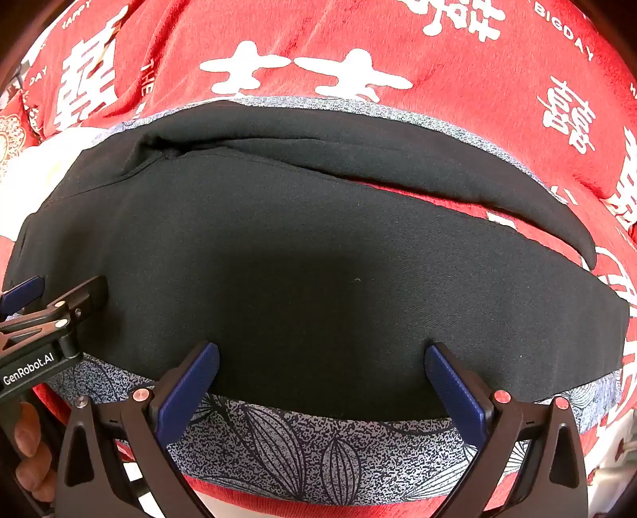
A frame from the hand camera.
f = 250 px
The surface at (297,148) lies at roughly 0.144 m from the camera.
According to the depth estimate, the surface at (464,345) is 0.106 m from the camera.
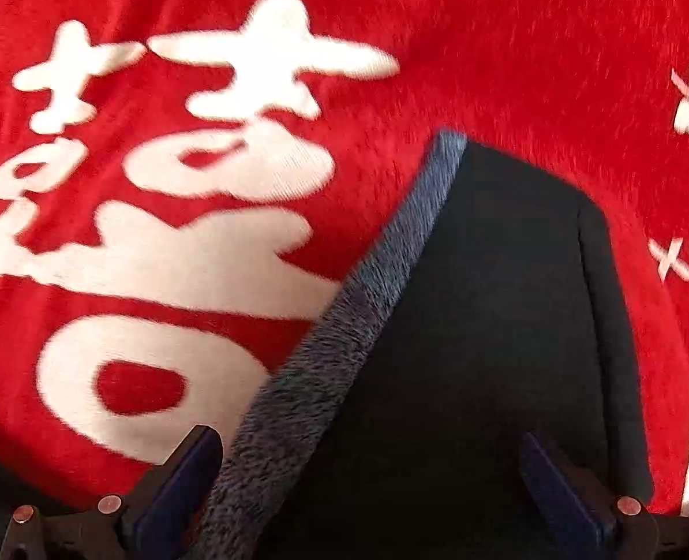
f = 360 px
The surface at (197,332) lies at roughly 0.124 m from the camera.
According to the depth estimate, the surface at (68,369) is 0.109 m from the camera.
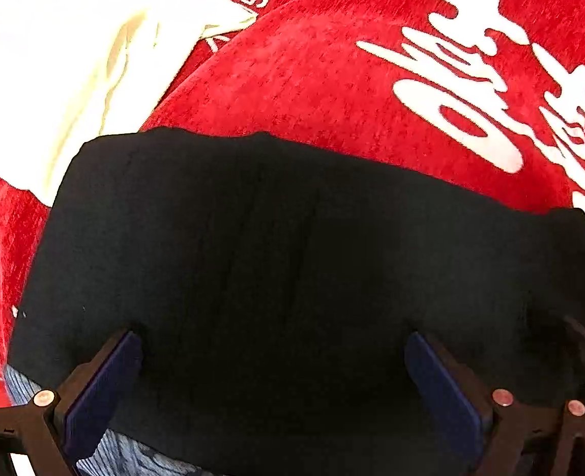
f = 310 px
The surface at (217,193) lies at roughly 0.124 m from the camera.
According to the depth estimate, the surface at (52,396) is 0.058 m from the camera.
